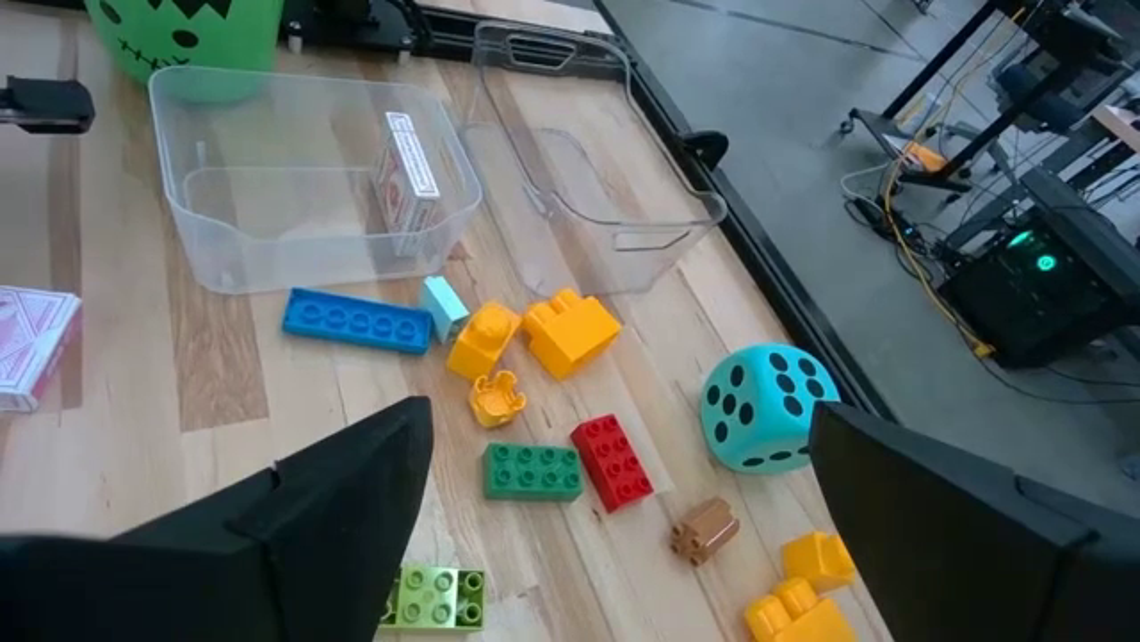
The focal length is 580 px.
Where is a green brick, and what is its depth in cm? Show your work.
Pixel: (531, 473)
Edge pixels: (484, 470), (580, 474)
Span in pixels = sqrt((580 - 484)^2 + (474 - 470)^2) = 96 px
Actual span ≈ 6.6 cm
Depth = focal length * actual span / span in pixels = 580 * 6.6 / 96 = 39.9 cm
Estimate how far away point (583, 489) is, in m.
0.39
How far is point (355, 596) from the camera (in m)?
0.08
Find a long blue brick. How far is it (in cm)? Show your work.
Pixel: (333, 318)
Edge pixels: (286, 309), (430, 333)
Span in pixels = sqrt((430 - 286)^2 + (333 - 309)^2) = 146 px
Actual span ≈ 9.8 cm
Depth = focal length * actual span / span in pixels = 580 * 9.8 / 146 = 38.9 cm
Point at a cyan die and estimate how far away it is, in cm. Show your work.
Pixel: (766, 386)
Edge pixels: (734, 470), (791, 347)
Span in pixels = sqrt((791 - 734)^2 + (470 - 347)^2) = 136 px
Actual span ≈ 10.8 cm
Depth = focal length * actual span / span in pixels = 580 * 10.8 / 136 = 46.1 cm
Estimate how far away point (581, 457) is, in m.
0.42
